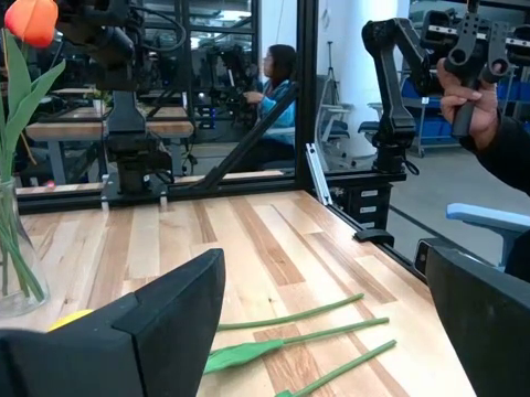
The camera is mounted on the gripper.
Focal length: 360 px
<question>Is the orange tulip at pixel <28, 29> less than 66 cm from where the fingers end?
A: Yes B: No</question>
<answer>A</answer>
